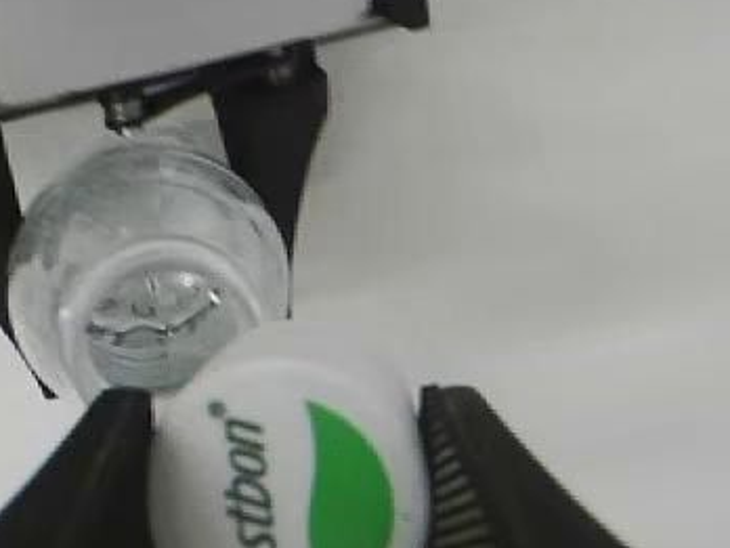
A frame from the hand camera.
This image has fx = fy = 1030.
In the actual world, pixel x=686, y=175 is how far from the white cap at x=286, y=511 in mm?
277
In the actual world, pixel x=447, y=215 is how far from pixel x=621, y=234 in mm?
59
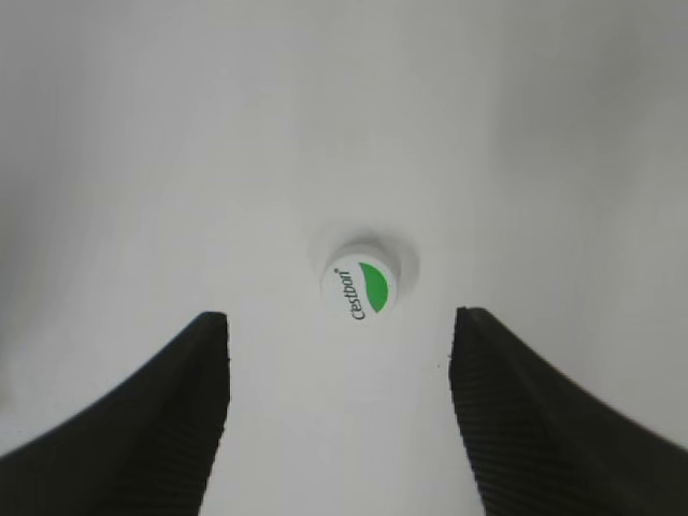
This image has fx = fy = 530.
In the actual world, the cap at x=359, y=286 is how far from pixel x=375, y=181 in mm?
41
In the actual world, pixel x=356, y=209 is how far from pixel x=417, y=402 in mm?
86
